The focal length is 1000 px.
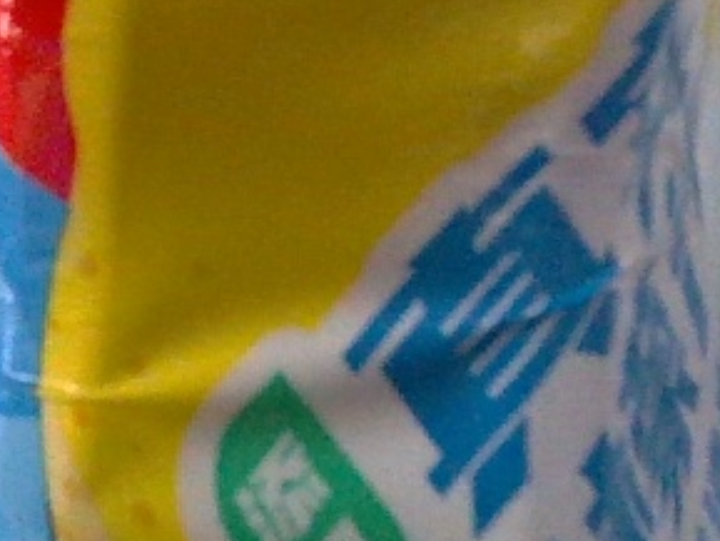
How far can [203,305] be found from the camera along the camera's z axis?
61 millimetres

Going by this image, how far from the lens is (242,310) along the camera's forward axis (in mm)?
61

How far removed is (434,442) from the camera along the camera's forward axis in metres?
0.064

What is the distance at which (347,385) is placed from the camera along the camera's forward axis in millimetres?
63

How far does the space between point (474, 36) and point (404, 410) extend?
0.079ft

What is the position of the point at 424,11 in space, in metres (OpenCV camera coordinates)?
(0.004, -0.016, 0.063)

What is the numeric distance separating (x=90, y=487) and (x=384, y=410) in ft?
0.062

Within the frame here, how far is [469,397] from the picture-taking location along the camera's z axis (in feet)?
0.212

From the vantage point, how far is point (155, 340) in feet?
0.196

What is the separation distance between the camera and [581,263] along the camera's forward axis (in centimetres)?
6.8

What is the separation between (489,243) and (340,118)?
0.013 m

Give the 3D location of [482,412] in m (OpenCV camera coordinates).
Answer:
(0.008, 0.009, 0.065)

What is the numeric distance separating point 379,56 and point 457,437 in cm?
2.4

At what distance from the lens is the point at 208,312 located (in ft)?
0.199

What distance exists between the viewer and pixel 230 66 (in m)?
0.059

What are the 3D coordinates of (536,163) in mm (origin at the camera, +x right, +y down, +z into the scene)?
(11, -7, 67)
